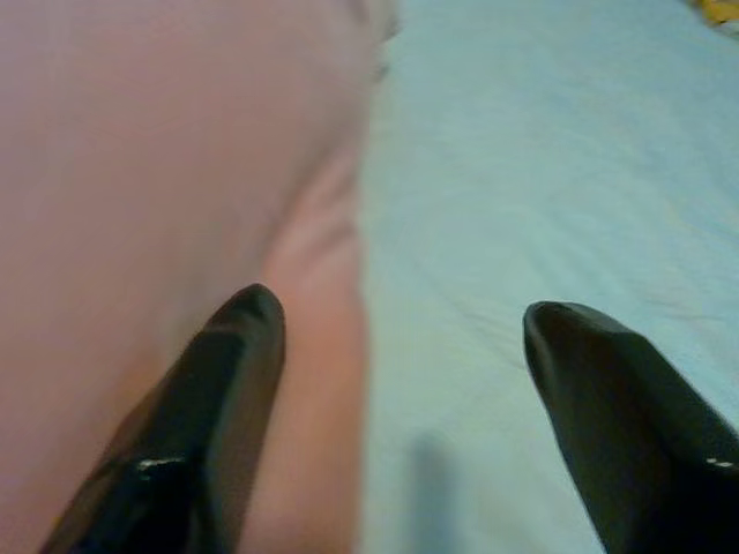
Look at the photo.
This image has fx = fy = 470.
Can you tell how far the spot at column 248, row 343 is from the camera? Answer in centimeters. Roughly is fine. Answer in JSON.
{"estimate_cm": 8}

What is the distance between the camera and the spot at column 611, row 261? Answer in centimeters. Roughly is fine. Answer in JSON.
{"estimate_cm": 24}

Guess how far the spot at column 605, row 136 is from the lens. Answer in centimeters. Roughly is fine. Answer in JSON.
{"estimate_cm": 34}

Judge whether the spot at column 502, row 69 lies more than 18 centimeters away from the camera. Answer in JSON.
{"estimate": true}

